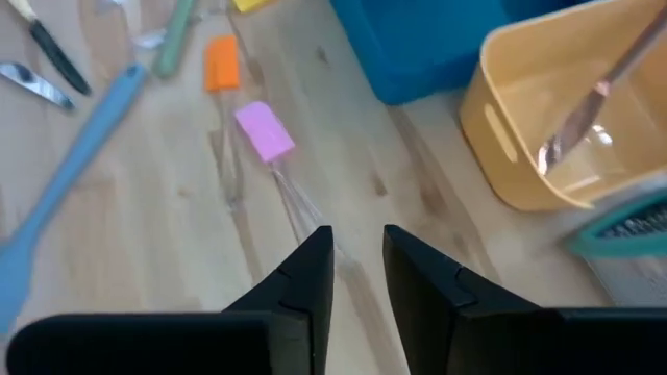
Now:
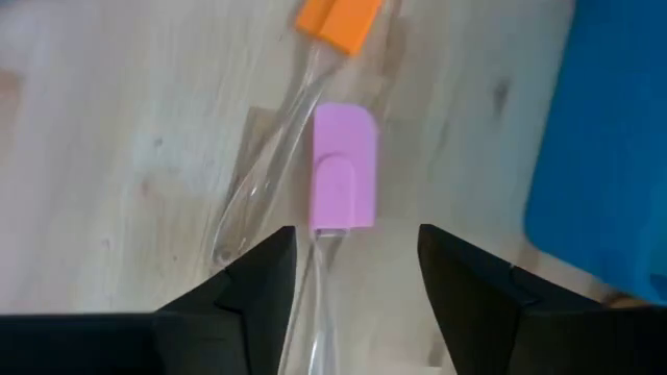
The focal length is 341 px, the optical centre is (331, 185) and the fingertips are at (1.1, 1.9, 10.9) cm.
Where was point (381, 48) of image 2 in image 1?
[249, 74]
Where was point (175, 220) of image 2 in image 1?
[202, 200]
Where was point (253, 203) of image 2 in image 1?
[234, 172]
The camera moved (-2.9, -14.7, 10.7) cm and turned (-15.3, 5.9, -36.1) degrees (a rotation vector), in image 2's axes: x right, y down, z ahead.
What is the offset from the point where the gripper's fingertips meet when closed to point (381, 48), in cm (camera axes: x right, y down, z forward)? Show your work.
Same point in image 1: (249, 74)
Lens distortion: small
With the camera's turn undone = (249, 74) rotated by (15.3, -5.9, 36.1) degrees = (325, -83)
Disparity in y = -83 - 48 = -131 px
Pixels from centre = -83 - 185 = -268 px
Depth = (focal length * move down - pixels from centre * move ahead) / disparity = (341 * (-14.7) - (-268) * 10.7) / (-131) = (-5012.7 - (-2867.6)) / (-131) = -2145.1 / (-131) = 16.4 cm
Right of the camera = (x - centre x) * depth / focal length = (381 - 331) * 16.4 / 341 = 2.4 cm
Down from the camera = (y - centre y) * depth / focal length = (48 - 185) * 16.4 / 341 = -6.6 cm
From the fingertips = (right, down, depth) - fingertips = (2.4, -6.6, 16.4) - (1.1, 1.9, 10.9) = (1.3, -8.5, 5.5) cm
Between the fingers? no
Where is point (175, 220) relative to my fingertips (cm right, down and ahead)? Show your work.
Same point in image 1: (202, 200)
Lens distortion: small
With the camera's turn undone = (202, 200) rotated by (15.3, -5.9, 36.1) degrees = (201, 12)
Disparity in y = 12 - 220 = -208 px
Pixels from centre = 12 - 185 = -173 px
Depth = (focal length * move down - pixels from centre * move ahead) / disparity = (341 * (-14.7) - (-173) * 10.7) / (-208) = (-5012.7 - (-1851.1)) / (-208) = -3161.6 / (-208) = 15.2 cm
Right of the camera = (x - centre x) * depth / focal length = (175 - 331) * 15.2 / 341 = -7.0 cm
Down from the camera = (y - centre y) * depth / focal length = (220 - 185) * 15.2 / 341 = 1.6 cm
From the fingertips = (right, down, depth) - fingertips = (-7.0, 1.6, 15.2) - (1.1, 1.9, 10.9) = (-8.1, -0.3, 4.3) cm
Between the fingers? no
